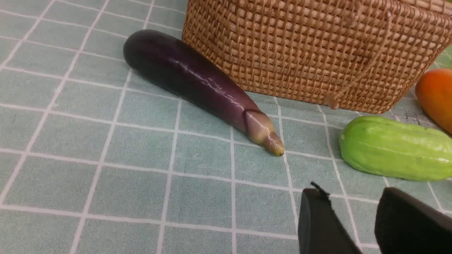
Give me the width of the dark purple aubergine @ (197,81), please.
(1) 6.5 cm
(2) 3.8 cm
2
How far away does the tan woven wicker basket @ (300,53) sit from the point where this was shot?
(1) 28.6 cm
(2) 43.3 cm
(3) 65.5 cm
1
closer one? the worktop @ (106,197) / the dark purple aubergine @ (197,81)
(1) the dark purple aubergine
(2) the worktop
2
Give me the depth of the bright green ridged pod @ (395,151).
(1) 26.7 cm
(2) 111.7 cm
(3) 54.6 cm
1
